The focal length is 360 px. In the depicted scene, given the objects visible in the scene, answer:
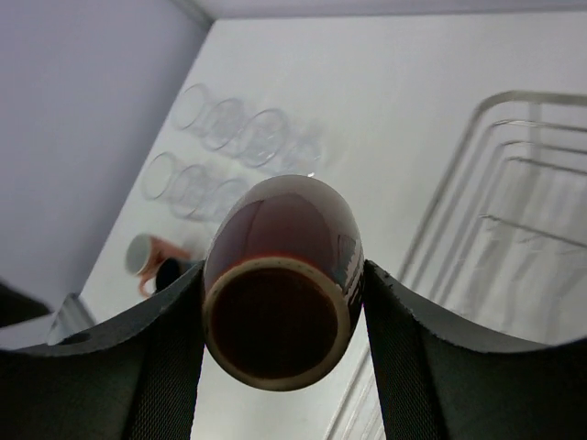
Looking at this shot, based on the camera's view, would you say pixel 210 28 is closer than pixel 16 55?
No

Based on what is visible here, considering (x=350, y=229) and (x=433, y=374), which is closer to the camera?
(x=433, y=374)

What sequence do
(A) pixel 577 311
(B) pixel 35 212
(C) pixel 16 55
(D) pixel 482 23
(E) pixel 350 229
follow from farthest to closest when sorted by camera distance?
(B) pixel 35 212
(C) pixel 16 55
(D) pixel 482 23
(A) pixel 577 311
(E) pixel 350 229

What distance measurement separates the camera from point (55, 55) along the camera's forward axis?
2.227 feet

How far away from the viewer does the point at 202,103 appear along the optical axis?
73.6 cm

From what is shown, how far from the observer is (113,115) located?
31.03 inches

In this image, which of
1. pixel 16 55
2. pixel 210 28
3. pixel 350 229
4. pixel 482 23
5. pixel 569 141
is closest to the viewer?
pixel 350 229

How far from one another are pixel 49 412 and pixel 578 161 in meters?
0.424

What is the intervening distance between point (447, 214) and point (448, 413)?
0.356 metres

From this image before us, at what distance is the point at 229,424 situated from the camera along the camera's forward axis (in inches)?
18.65

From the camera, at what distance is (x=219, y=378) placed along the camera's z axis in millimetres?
506

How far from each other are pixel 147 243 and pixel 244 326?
0.522 m

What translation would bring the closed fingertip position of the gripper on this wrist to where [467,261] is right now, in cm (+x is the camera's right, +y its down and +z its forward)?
(18.2, 2.1, 21.7)

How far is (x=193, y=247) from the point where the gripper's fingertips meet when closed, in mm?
501

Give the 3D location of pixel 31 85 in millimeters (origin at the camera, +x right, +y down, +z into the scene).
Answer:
(-491, -256, 669)

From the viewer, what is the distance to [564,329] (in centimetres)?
30.6

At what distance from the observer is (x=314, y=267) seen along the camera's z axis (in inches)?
3.71

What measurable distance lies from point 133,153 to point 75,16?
28.9 cm

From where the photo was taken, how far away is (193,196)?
0.659 m

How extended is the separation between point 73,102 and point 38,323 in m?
0.511

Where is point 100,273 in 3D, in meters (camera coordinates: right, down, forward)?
(-0.417, 0.115, 0.776)

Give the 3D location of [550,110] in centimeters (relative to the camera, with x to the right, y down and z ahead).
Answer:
(26.3, -11.2, 36.0)

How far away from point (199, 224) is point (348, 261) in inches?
21.69

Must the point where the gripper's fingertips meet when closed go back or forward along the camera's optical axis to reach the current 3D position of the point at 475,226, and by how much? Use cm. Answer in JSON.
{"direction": "forward", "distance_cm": 22.1}

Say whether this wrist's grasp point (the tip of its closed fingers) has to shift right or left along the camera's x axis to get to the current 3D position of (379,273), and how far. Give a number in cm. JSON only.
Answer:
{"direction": "right", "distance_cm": 3.3}

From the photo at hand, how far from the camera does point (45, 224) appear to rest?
2.525 feet

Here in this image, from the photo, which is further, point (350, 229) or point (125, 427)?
point (350, 229)
